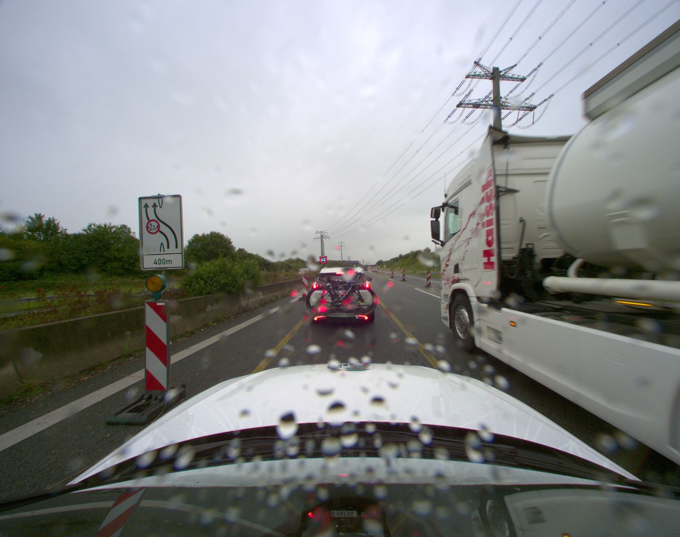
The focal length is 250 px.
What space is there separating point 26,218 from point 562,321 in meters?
75.0

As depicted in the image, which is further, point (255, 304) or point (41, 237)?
point (41, 237)

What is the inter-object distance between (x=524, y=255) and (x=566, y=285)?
1.23 m

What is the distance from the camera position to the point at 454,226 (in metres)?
5.18

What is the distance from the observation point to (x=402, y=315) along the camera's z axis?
8.10 metres

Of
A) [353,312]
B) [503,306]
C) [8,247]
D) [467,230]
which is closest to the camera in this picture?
[503,306]

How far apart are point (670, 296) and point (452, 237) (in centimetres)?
363

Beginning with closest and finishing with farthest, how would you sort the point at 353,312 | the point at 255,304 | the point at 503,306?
the point at 503,306, the point at 353,312, the point at 255,304

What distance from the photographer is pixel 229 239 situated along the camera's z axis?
70.7m

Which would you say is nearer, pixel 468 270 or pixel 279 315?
pixel 468 270

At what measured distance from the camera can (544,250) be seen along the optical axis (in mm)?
3437

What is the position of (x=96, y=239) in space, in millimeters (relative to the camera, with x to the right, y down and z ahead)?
(-46176, -5006, 47237)

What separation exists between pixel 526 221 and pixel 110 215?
360 inches

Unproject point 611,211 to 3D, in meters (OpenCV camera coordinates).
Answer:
(2.13, -0.44, 2.03)

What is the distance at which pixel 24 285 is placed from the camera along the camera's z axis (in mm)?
37747

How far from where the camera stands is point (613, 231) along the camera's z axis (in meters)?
2.06

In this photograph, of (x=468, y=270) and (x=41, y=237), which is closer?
(x=468, y=270)

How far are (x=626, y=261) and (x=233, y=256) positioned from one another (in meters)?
74.7

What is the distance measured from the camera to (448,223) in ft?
16.9

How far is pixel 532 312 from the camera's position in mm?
3151

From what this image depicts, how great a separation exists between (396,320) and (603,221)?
5514 millimetres

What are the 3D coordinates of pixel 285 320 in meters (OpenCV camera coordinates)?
(-1.78, 1.56, 7.61)

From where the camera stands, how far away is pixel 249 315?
8451 millimetres
